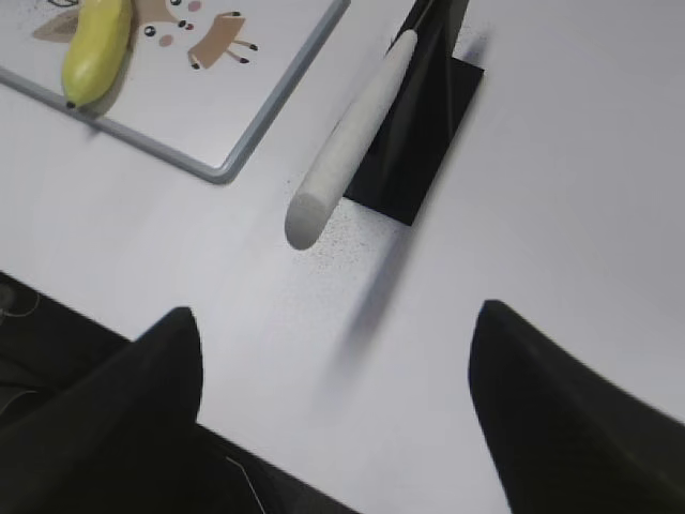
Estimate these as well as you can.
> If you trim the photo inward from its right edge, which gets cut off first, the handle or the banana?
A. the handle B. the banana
A
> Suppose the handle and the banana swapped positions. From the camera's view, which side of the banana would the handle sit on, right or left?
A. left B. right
A
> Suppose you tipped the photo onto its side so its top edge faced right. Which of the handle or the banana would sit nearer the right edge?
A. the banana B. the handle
A
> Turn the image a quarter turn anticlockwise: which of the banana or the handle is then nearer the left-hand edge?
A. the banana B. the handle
A
